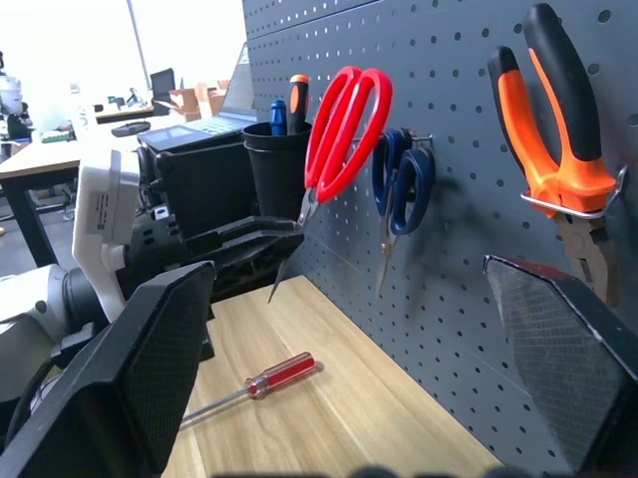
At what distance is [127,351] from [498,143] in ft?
0.830

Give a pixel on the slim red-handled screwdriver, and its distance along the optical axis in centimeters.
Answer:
[254,382], 43.6 centimeters

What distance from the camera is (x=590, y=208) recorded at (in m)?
0.185

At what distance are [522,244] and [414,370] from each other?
225 mm

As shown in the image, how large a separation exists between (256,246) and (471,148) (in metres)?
0.164

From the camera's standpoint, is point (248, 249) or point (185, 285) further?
point (248, 249)

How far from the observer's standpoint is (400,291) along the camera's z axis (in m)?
0.413

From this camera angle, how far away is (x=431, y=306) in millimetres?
369

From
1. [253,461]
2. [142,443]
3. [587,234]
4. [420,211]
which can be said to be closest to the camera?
[142,443]

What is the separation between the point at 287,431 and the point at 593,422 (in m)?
0.371

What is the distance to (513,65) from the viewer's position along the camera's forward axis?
213 mm

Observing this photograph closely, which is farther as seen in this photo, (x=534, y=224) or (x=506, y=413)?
(x=506, y=413)

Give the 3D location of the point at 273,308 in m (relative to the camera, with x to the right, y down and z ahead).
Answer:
(-0.062, 0.106, 0.599)

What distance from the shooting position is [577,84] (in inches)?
6.77

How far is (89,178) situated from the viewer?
0.561ft

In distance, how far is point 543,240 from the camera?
242mm

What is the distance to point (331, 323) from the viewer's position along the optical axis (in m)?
0.547

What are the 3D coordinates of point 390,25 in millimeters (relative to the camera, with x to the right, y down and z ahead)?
(62, -176, 321)
